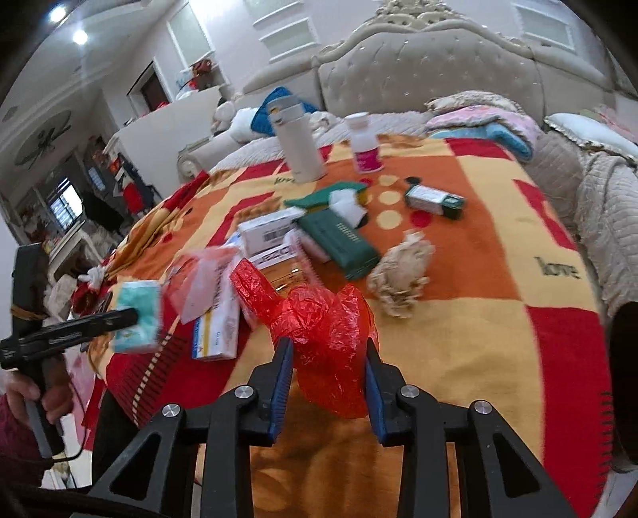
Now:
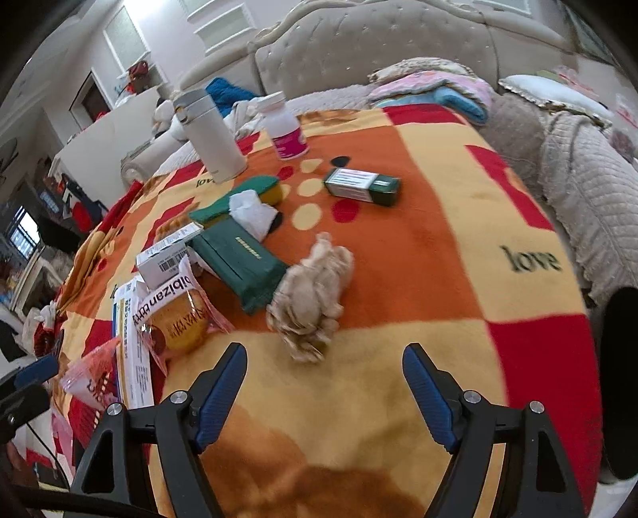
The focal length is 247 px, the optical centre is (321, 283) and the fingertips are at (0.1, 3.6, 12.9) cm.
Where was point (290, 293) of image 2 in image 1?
[397, 262]
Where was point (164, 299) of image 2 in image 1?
[272, 260]
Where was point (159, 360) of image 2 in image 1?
[251, 314]
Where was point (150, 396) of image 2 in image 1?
[235, 345]
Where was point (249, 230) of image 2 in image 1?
[345, 221]
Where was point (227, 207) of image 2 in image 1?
[326, 200]
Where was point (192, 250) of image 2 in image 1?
[297, 227]
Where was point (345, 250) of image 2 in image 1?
[428, 242]
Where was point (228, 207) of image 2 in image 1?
[327, 200]
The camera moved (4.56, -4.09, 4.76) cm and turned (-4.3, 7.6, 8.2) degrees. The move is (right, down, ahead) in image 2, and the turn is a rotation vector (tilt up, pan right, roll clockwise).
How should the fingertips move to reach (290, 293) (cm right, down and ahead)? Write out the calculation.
In image 1: (397, 262)
Lens distortion: small
Without the rotation = (397, 262) rotated by (4.3, -7.6, -8.2) degrees = (358, 236)
Parallax in x = 358 − 290 = 68 px
Pixels from centre = 358 − 321 = 37 px
Depth = (focal length × move right − pixels from centre × move ahead) / parallax = (247 × 4.56 − 37 × 4.76) / 68 = (1126.32 − 176.12) / 68 = 950.2 / 68 = 14.0 cm
Right of the camera = (x − centre x) × depth / focal length = (290 − 321) × 14.0 / 247 = -1.8 cm
Down from the camera = (y − centre y) × depth / focal length = (293 − 283) × 14.0 / 247 = 0.6 cm
Offset = (right, down, depth) − fingertips = (-1.8, 0.6, 14.0) − (0.1, 3.6, 12.9) = (-1.9, -3.0, 1.1) cm
Is that point where the fingertips would close? no
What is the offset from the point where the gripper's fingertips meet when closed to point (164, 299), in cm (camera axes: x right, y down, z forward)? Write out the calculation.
In image 1: (272, 260)
Lens distortion: too large to triangulate
Depth by eye ≈ 16.6 cm
Right of the camera ≈ -12.3 cm
Down from the camera ≈ 1.3 cm
Offset = (right, down, depth) − fingertips = (-12.3, 1.3, 16.6) − (0.1, 3.6, 12.9) = (-12.4, -2.3, 3.7) cm
Is that point where the fingertips would close? no
